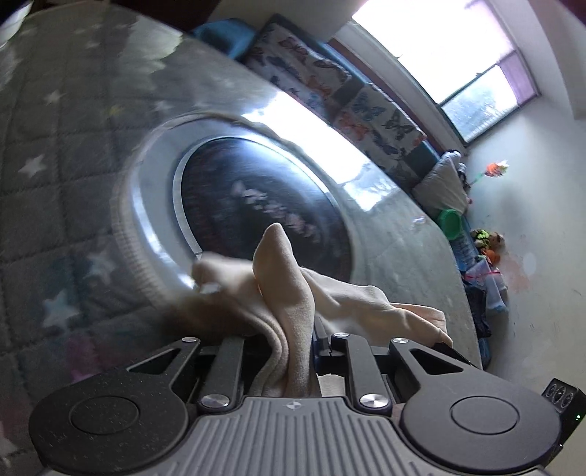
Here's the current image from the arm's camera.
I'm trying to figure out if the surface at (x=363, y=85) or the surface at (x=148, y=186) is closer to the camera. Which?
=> the surface at (x=148, y=186)
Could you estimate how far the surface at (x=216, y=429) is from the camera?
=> 1.9 in
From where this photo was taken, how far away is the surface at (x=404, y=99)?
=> 84.7 in
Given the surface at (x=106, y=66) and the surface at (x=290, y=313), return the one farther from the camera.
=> the surface at (x=106, y=66)
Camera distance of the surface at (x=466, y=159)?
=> 102.6 in
